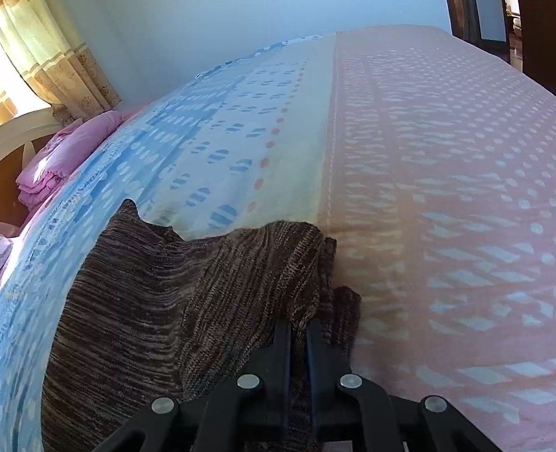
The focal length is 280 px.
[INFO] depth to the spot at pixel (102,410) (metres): 0.109
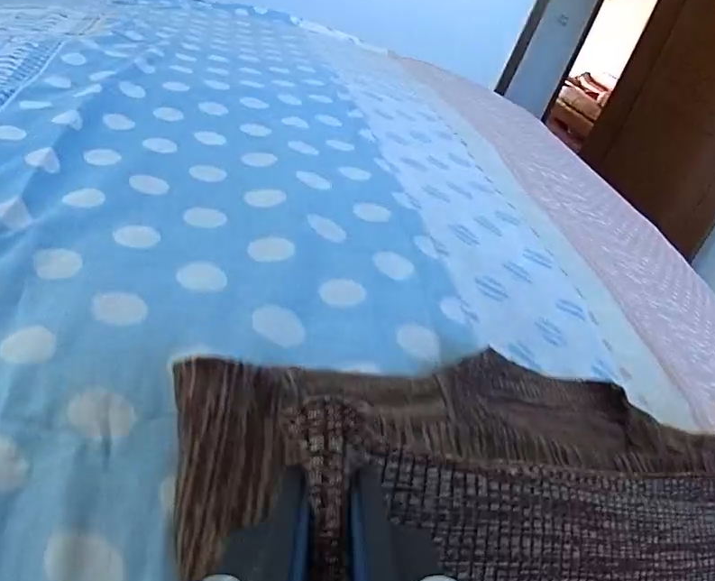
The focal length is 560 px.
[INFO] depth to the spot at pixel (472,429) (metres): 0.273
